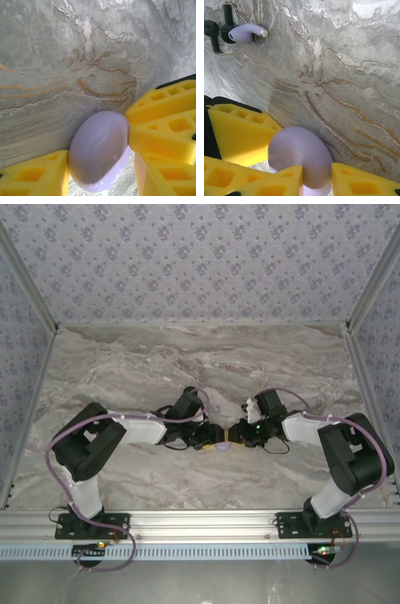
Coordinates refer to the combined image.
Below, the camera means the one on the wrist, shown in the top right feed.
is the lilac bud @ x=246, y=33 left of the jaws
Yep.
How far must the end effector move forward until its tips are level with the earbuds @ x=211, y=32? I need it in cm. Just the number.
12.0
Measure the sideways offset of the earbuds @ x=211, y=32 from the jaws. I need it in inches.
left by 4.2
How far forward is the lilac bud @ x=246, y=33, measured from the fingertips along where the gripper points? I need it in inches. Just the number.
2.6
